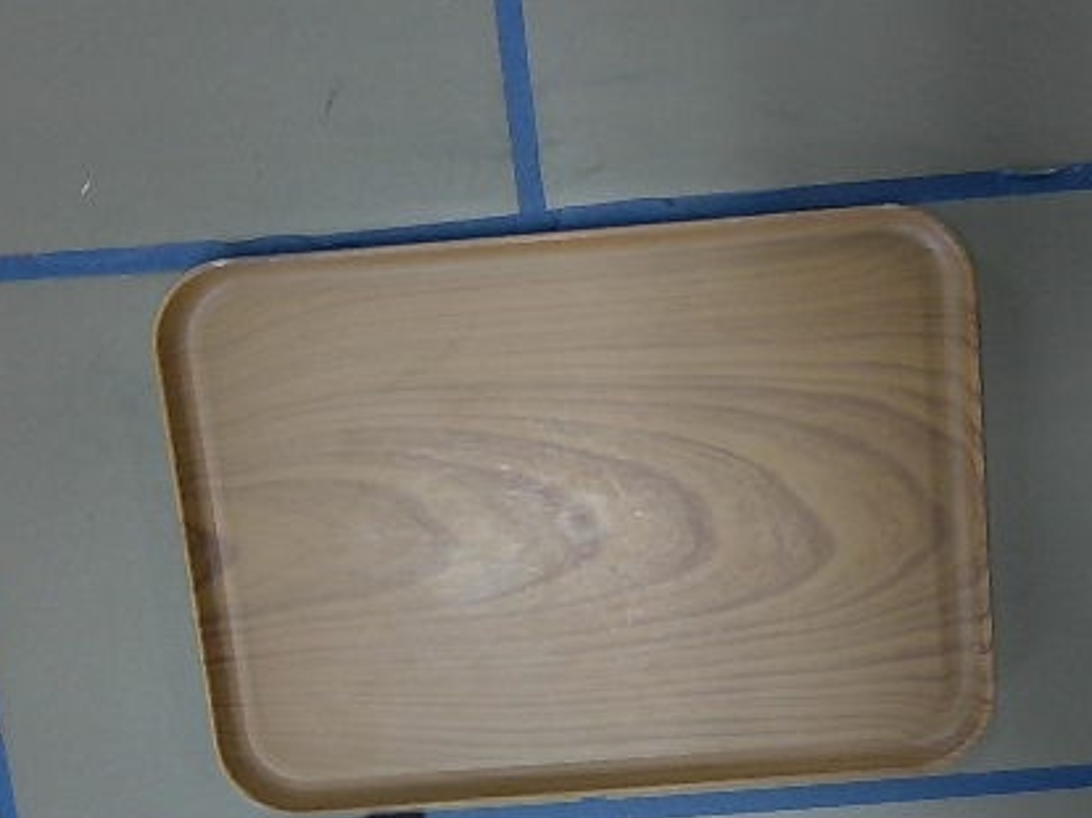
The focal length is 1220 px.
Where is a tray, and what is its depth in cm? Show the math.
Location: (613, 507)
Edges: (187, 545), (981, 482)
Span in pixels = √((981 − 187)² + (545 − 482)²) = 796 px
True span ≈ 30.9 cm
Distance = focal length × true span / span in pixels = 1220 × 30.9 / 796 = 47.4 cm
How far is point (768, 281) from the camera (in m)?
0.460
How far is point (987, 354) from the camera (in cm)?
46.6
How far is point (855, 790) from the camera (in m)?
0.497
